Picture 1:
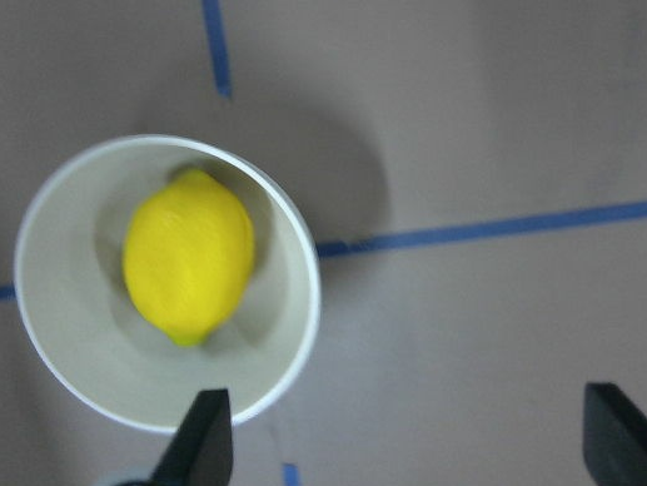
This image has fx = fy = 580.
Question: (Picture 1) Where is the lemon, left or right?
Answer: left

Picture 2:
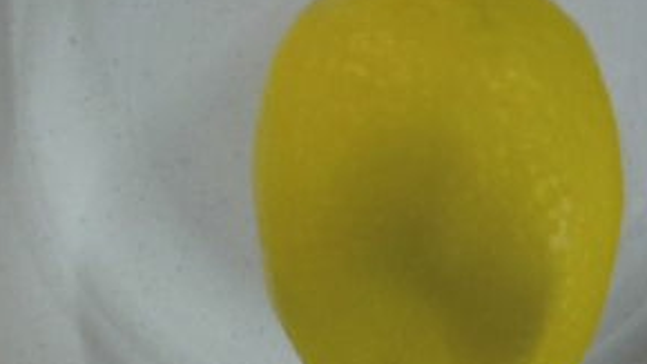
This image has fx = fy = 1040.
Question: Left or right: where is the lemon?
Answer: right

